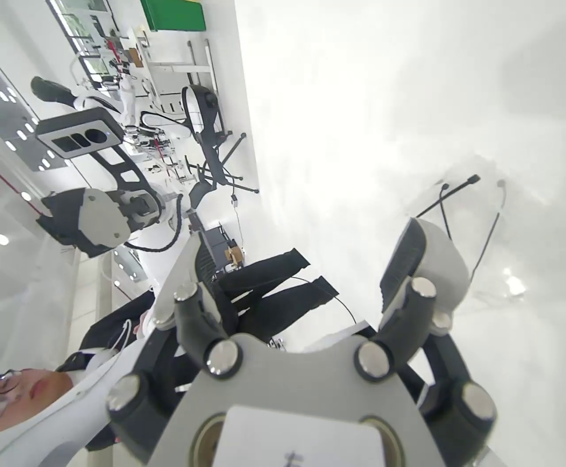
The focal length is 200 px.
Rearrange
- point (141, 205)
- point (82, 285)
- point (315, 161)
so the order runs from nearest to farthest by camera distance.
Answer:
point (141, 205)
point (315, 161)
point (82, 285)

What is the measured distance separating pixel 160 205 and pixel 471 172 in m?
0.369

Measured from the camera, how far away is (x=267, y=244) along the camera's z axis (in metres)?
2.882

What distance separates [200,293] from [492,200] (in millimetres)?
204

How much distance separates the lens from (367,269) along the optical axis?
295 mm

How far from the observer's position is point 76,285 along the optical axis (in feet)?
16.455

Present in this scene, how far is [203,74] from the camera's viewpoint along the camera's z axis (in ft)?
7.813

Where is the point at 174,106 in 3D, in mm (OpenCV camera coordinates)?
(-1647, -1466, 2585)

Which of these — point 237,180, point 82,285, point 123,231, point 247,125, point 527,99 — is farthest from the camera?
point 82,285

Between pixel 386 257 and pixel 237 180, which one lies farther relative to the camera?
pixel 237 180

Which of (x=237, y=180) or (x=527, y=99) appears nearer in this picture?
(x=527, y=99)

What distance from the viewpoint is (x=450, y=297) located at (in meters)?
0.075

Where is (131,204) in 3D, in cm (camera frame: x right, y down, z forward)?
(-19.1, -1.6, 22.3)

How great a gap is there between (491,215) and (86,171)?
7.879m

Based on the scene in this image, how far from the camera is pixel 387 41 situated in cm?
16.9

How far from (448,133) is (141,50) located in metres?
2.634

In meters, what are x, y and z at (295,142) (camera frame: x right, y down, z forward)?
(-0.007, -0.126, 0.326)

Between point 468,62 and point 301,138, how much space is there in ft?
0.689

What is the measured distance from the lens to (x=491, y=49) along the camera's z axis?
0.406 feet

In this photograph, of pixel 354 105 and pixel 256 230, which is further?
pixel 256 230

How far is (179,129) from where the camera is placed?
2448 millimetres

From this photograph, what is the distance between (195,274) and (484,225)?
20.9 centimetres

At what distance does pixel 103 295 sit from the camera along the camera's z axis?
5068 millimetres
